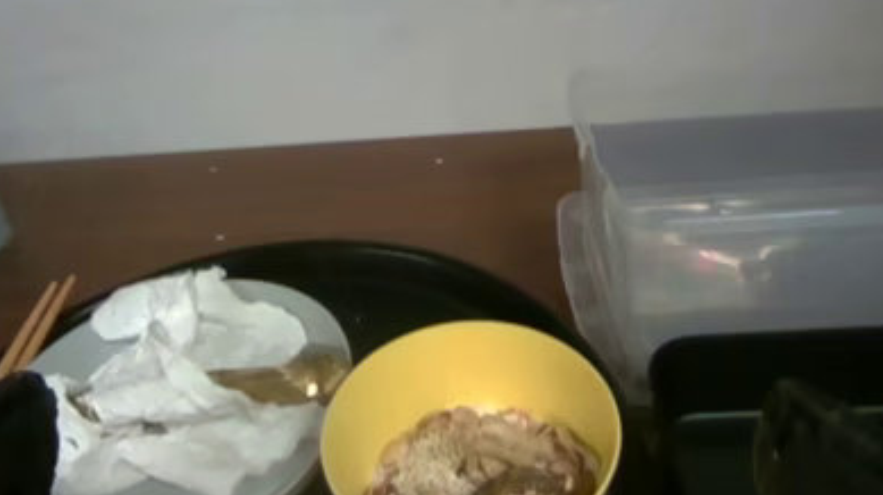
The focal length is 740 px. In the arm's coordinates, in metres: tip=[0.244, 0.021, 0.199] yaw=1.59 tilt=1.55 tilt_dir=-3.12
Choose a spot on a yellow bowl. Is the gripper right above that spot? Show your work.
Yellow bowl: pixel (464, 350)
Going straight down, the gripper lands: below the picture
Gap right in the picture ≈ 0.008 m
Gap up in the picture ≈ 0.201 m
Picture right, in the arm's axes = (cos(yaw), sin(yaw)) = (cos(1.59), sin(1.59)) = (-0.019, 1.000)
Picture up, in the arm's axes = (-sin(yaw), cos(yaw)) = (-1.000, -0.019)
Move = gap right * picture right + gap up * picture up = 0.008 * (-0.019, 1.000) + 0.201 * (-1.000, -0.019) = (-0.201, 0.004) m
Goal = tip + move = (0.244, 0.021) + (-0.201, 0.004) = (0.043, 0.025) m
Distance to move = sqrt((-0.201)^2 + 0.004^2) = 0.201 m
Lined up (within 0.02 m)? 0.201 >= 0.02, so no
